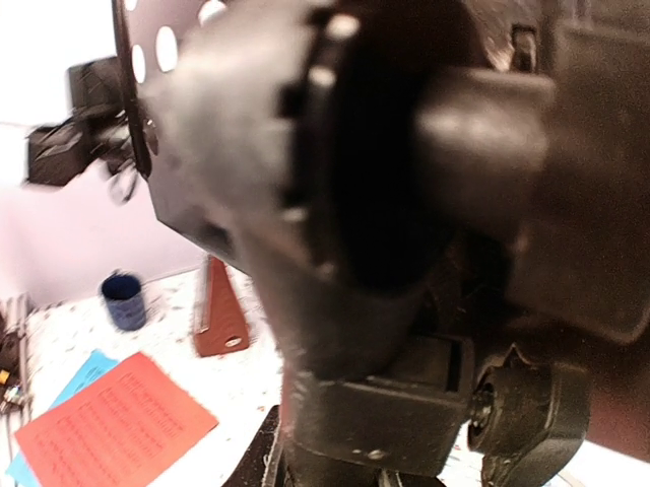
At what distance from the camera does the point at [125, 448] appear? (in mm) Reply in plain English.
The depth is 390 millimeters.
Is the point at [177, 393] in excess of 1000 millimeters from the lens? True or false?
False.
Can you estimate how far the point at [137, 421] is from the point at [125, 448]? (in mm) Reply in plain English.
Best guess: 52 millimeters.
